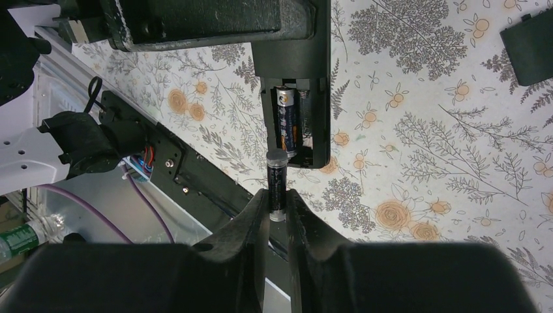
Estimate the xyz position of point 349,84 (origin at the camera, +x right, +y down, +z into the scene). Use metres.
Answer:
(0.082, -0.088, 0.330)

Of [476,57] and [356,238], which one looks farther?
[356,238]

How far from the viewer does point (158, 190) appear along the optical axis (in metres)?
0.531

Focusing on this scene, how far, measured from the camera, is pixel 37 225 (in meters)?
0.742

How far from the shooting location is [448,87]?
0.288 m

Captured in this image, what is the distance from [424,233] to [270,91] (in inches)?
11.69

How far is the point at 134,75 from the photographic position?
471 millimetres

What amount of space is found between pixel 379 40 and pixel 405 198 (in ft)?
0.611

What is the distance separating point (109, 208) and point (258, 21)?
0.638 meters

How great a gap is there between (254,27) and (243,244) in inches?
3.62

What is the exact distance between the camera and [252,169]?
0.425 m

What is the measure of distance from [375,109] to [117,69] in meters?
0.434

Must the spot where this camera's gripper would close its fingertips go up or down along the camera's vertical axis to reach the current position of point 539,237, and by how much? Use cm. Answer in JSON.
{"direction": "down", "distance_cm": 6.4}

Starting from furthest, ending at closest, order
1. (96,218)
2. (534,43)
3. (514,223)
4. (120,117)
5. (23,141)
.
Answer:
(96,218) → (120,117) → (23,141) → (514,223) → (534,43)

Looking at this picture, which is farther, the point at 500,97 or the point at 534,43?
the point at 500,97

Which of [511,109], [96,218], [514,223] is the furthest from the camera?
[96,218]

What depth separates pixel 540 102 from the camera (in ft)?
0.857

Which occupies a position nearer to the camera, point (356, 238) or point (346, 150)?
point (346, 150)

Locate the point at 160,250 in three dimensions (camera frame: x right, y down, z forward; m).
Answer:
(-0.014, 0.011, 0.033)

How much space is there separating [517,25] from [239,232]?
31.2cm

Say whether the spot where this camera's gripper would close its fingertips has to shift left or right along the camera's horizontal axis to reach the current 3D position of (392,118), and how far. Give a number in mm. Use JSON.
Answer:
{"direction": "right", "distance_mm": 130}

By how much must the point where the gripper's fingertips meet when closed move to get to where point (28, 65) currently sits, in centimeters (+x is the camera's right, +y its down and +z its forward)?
(-17.0, -8.2, 4.1)

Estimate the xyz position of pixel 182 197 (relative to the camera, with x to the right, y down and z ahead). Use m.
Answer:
(-0.173, 0.067, 0.504)

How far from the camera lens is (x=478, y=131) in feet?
0.947

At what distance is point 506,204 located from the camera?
298mm

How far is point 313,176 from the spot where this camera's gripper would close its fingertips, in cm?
24.1

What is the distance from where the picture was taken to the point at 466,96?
28.4 cm
